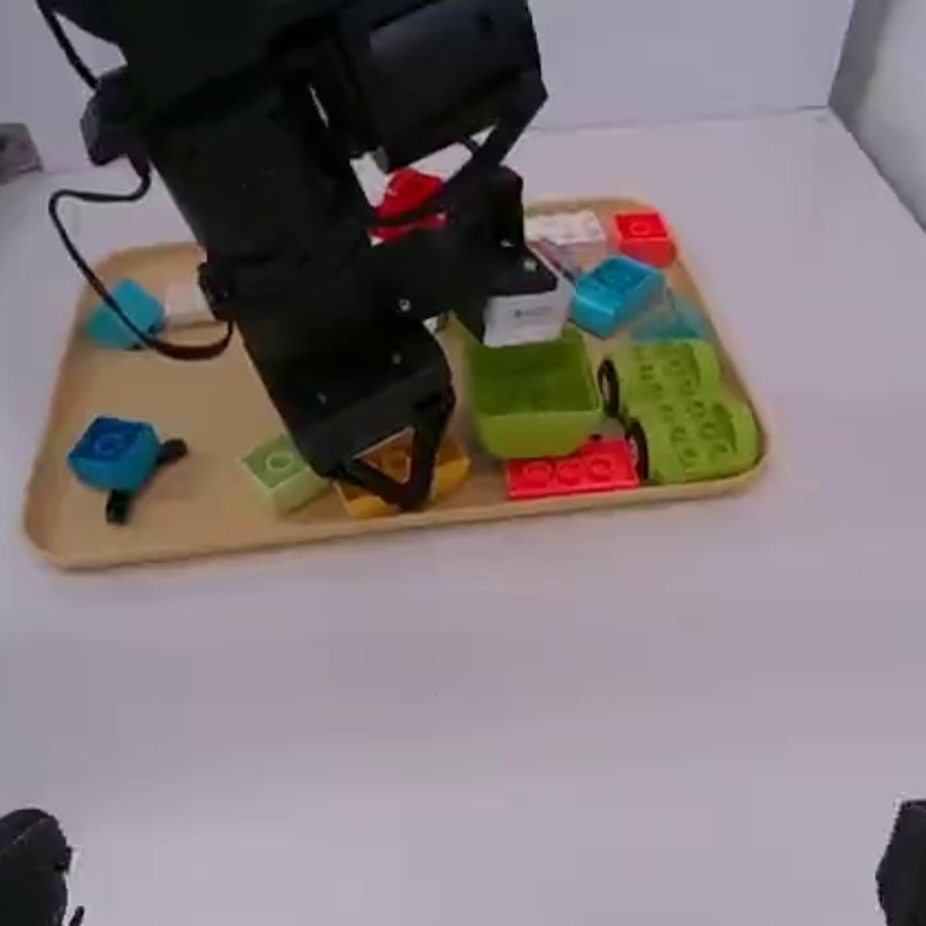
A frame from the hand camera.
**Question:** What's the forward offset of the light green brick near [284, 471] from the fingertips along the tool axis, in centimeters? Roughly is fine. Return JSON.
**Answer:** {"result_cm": 32}

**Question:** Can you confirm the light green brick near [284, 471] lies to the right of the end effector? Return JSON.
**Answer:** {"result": false}

